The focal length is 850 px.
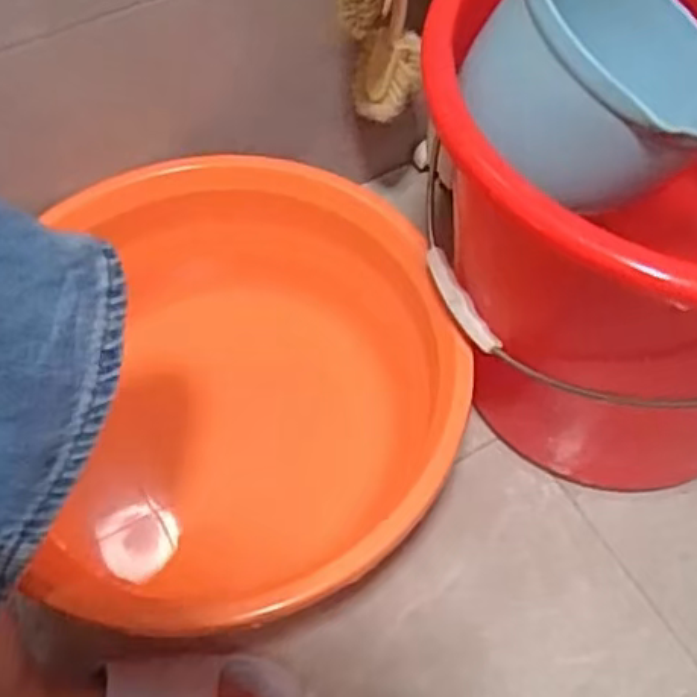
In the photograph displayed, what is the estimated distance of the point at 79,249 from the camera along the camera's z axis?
434mm

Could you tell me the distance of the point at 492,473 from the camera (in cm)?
70.9

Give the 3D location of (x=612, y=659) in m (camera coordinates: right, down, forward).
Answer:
(0.194, 0.226, 0.634)

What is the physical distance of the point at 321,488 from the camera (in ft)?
2.418

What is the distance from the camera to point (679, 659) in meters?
0.633

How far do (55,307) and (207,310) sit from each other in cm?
33.8

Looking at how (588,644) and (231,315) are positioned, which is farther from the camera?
(231,315)

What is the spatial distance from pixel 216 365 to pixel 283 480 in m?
0.117

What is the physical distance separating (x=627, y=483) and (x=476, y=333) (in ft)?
0.672

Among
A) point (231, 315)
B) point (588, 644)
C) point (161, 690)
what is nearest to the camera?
point (161, 690)

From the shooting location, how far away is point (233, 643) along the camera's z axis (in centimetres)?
64.1

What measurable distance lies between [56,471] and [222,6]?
0.393m

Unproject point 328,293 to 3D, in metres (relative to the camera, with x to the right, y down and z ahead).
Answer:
(-0.017, -0.050, 0.754)

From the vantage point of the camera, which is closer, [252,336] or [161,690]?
[161,690]

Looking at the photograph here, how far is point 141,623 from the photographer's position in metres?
0.521

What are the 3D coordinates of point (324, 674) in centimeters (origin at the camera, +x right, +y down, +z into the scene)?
(-1.7, 23.1, 62.4)

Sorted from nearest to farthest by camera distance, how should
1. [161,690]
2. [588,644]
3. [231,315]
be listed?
[161,690]
[588,644]
[231,315]

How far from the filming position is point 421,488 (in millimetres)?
563

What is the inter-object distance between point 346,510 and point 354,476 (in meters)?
0.030

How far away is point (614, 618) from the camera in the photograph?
650 mm

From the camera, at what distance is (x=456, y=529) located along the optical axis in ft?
2.253

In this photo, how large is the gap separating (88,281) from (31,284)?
0.115 ft
